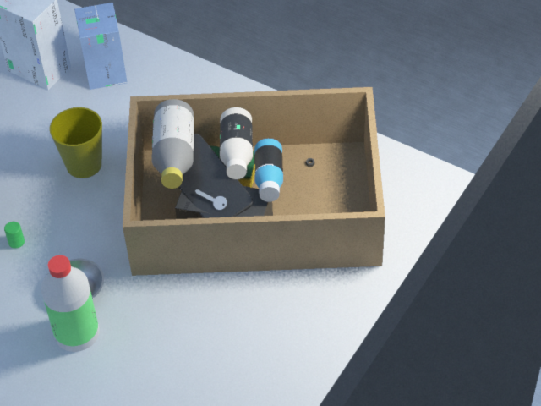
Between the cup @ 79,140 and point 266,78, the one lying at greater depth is point 266,78.
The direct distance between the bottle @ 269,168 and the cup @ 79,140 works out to 1.2 feet.
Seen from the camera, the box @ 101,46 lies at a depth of 7.1 feet.
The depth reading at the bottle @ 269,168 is 6.4 feet.
